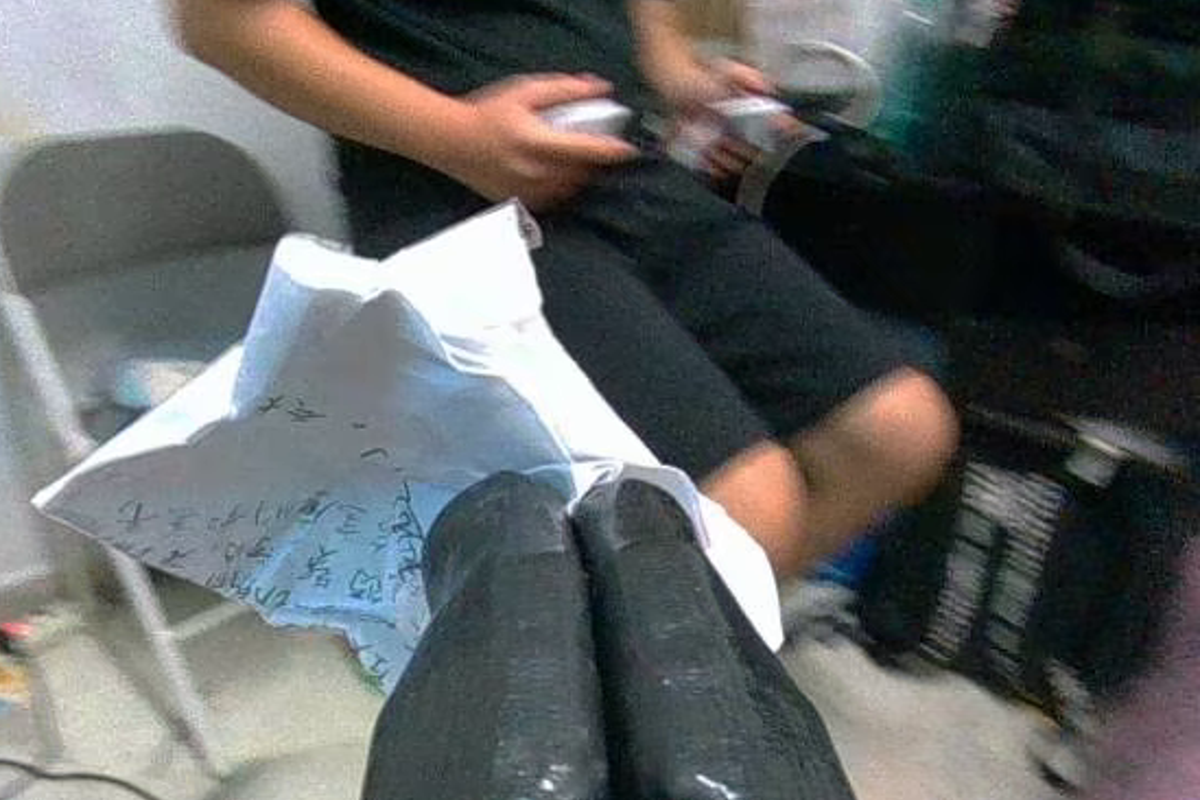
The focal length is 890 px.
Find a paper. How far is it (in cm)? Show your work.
Position in the image: (385, 383)
Edge pixels: (41, 492), (625, 427)
Span in the image = √((625 - 41)² + (492 - 427)²) = 588 px
Physical span ≈ 6.6 cm
Distance from the camera = focal length × physical span / span in the image = 890 × 6.6 / 588 = 10.0 cm
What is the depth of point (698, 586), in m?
0.072
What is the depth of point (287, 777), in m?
1.053
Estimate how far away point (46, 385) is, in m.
1.020
